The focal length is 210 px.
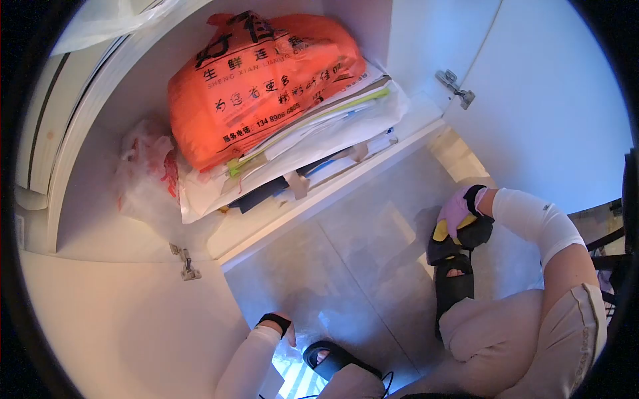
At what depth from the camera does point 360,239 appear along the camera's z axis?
21.55 inches

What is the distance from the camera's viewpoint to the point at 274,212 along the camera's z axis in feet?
1.51

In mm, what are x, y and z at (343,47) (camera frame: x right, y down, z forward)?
(25, -226, 238)

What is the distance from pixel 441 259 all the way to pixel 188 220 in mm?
594

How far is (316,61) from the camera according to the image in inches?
8.93

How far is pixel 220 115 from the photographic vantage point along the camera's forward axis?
0.23 meters

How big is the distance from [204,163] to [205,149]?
0.03 m

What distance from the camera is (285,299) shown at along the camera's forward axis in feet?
1.73

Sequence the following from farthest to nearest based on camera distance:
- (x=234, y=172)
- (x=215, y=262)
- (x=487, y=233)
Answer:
(x=215, y=262), (x=487, y=233), (x=234, y=172)

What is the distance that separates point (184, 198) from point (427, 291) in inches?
25.07

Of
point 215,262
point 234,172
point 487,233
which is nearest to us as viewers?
point 234,172

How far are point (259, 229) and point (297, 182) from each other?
0.17 metres

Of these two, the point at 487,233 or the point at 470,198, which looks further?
the point at 487,233

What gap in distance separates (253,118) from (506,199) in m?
0.42

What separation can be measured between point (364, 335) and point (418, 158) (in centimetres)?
54.3

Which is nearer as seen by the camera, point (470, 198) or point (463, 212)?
point (470, 198)

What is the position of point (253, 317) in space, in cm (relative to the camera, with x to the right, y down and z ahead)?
(-21.8, 34.9, 50.9)

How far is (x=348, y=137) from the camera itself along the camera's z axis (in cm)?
35.4

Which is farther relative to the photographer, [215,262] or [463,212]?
[215,262]

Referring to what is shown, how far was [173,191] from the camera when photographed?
11.67 inches

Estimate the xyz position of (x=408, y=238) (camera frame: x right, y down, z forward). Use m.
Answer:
(0.225, 0.106, 0.530)

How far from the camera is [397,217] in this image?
0.56 m

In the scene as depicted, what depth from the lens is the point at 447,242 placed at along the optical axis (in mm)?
458
